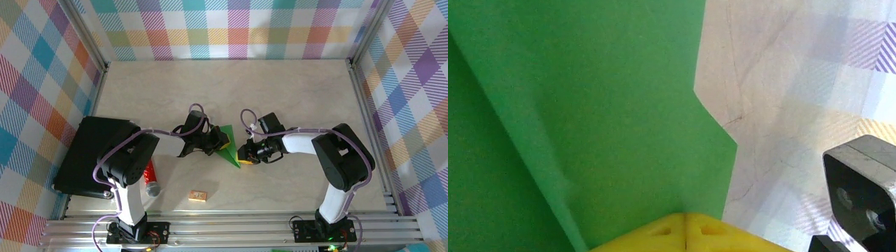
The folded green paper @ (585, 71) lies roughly 52 millimeters from the fingertips.
